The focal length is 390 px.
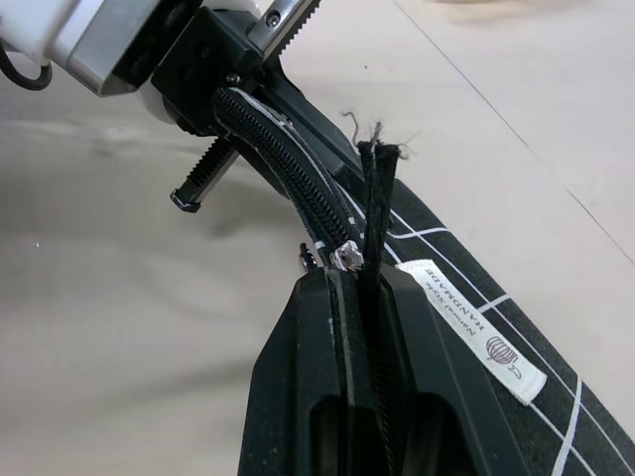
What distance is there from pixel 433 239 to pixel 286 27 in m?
0.090

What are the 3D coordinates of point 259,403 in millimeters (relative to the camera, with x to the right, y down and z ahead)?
(-9, 25, 60)

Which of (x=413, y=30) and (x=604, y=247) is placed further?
(x=413, y=30)

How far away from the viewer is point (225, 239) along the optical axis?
0.214 m

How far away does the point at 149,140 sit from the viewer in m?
0.253

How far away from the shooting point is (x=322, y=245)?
96 millimetres

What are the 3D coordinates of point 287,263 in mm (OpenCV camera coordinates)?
(-15, 13, 211)

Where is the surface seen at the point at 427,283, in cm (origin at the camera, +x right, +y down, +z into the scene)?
(3.5, 1.4, 12.1)

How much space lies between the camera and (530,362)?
0.115 meters

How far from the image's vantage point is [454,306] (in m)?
0.119

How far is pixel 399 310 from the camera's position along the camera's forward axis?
0.226 ft

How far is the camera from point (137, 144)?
250 mm

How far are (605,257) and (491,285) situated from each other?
0.619 ft

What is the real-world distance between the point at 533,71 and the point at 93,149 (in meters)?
0.390

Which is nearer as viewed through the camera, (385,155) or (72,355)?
(385,155)

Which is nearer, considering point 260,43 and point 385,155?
point 385,155

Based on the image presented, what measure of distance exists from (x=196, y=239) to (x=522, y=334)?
160 millimetres

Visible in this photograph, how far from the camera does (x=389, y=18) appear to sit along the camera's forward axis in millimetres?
395

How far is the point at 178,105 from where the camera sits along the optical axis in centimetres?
14.0

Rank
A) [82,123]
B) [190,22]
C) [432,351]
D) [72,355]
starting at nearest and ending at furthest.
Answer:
[432,351], [190,22], [72,355], [82,123]

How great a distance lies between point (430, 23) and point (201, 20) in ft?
1.146

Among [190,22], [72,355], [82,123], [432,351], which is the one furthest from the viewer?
[82,123]

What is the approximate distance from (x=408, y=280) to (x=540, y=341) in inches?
2.93
